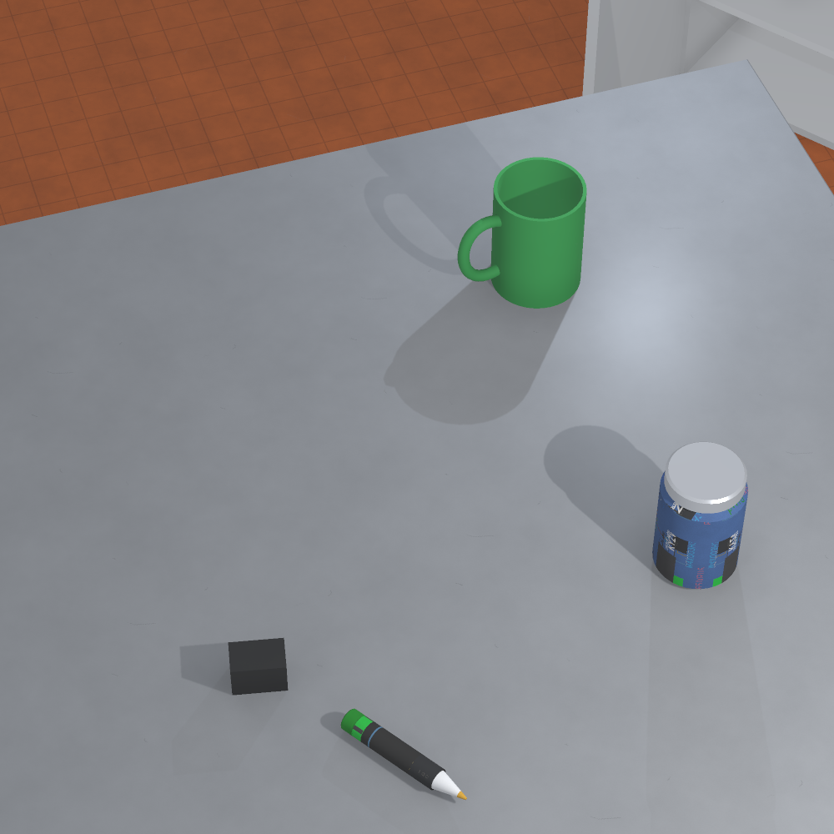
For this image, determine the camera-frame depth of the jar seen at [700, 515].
~186 cm
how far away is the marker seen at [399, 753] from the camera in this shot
~181 cm
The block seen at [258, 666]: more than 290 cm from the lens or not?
no
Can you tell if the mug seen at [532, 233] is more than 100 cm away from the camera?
yes
